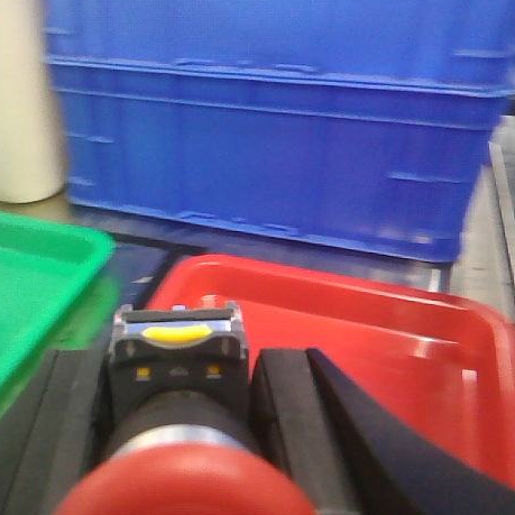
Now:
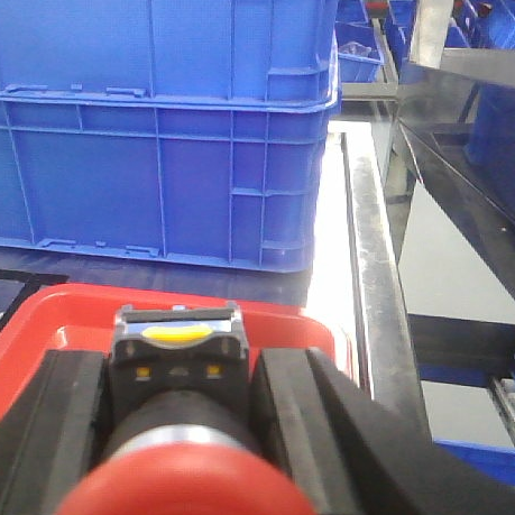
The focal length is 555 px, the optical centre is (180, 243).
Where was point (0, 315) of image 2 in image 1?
[147, 279]
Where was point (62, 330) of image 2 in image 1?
[208, 298]
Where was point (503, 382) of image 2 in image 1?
out of view
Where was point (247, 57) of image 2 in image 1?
[430, 38]
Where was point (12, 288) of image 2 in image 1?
[155, 255]
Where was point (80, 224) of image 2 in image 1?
[223, 199]
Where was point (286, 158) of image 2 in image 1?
[457, 144]
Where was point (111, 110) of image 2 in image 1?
[277, 86]
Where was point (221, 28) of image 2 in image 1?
[408, 7]
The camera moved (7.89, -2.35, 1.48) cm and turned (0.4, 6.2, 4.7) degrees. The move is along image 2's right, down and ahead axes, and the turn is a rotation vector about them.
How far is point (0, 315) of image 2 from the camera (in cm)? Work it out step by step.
In image 1: (147, 279)
Lens distortion: small
Without the rotation = (147, 279) rotated by (-0.4, -6.2, -4.7) degrees = (89, 288)
Parallax in x = 89 − 0 = 89 px
Pixels from centre = 89 − 180 = -91 px
Depth = (focal length × move right − pixels from centre × move ahead) ÷ parallax = (555 × 7.89 − (-91) × 1.48) ÷ 89 = (4378.95 − (-134.68)) ÷ 89 = 4513.63 ÷ 89 = 50.7 cm
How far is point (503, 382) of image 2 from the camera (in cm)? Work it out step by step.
In image 1: out of view, so can't triangulate
Depth ≈ 90.7 cm
